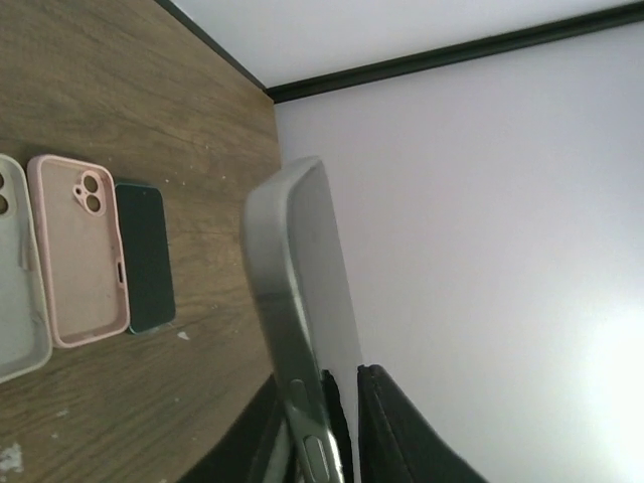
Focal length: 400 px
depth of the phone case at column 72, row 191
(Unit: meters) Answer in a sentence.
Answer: The phone case at column 72, row 191 lies at roughly 0.330 m from the camera.
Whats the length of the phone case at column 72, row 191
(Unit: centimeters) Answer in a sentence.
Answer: Physically, the phone case at column 72, row 191 is about 15.3 cm in length.
